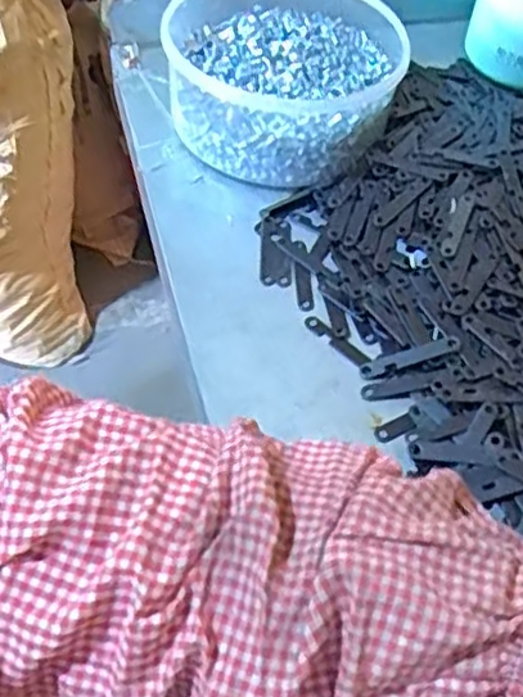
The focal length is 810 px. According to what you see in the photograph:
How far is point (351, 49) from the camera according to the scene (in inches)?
20.24

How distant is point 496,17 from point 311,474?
0.403 metres

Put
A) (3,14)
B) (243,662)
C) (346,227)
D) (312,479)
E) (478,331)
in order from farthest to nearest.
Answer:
1. (3,14)
2. (346,227)
3. (478,331)
4. (312,479)
5. (243,662)

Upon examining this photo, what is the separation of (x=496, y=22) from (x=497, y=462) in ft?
1.129

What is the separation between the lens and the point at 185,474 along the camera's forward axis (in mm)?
291

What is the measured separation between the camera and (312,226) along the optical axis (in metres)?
0.474

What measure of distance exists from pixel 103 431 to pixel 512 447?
0.188 m

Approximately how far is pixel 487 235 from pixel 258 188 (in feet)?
0.462

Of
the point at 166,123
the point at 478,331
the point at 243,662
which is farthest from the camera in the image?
the point at 166,123

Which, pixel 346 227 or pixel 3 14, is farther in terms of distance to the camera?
pixel 3 14

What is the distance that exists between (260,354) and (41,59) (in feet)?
2.894

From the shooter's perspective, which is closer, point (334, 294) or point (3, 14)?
point (334, 294)

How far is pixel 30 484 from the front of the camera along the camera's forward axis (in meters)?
0.279

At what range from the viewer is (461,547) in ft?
0.867

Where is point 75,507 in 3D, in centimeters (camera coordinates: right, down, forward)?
(-6.2, 5.3, 27.6)

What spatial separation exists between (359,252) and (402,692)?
25.5 cm

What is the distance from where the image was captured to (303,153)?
0.475 metres

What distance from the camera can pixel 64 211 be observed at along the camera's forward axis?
1350 mm

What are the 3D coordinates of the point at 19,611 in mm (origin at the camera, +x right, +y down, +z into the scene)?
(-80, 87, 277)

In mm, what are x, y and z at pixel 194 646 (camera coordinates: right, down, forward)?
(-22, 98, 273)

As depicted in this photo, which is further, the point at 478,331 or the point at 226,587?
the point at 478,331

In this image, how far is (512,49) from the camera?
555 mm

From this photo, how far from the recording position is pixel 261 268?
0.449m
